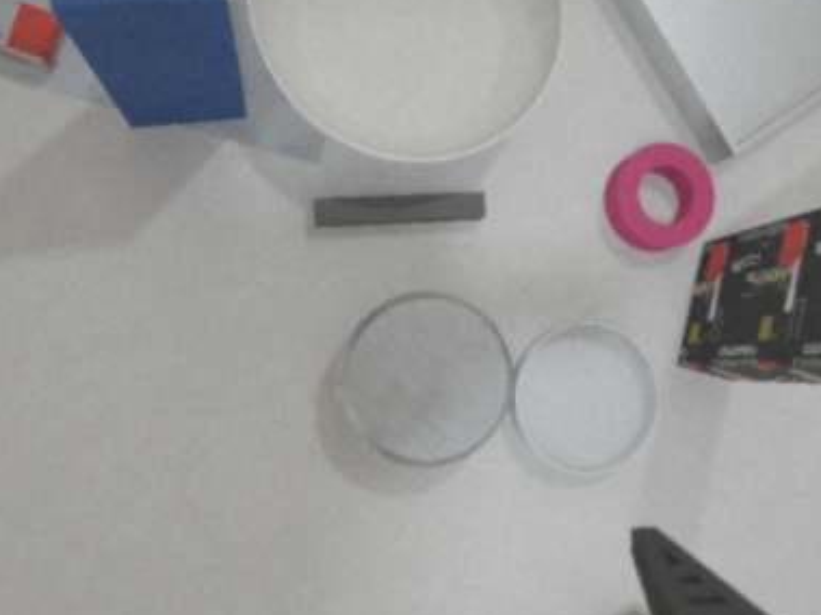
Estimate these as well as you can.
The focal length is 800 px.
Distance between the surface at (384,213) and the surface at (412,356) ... 7.6 centimetres
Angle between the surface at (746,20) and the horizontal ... 0°
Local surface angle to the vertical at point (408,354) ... 90°
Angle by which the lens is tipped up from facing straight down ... 9°
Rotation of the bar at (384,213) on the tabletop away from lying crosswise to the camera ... 5°
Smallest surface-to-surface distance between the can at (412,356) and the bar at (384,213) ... 3.8 centimetres
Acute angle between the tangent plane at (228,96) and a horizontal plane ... 90°
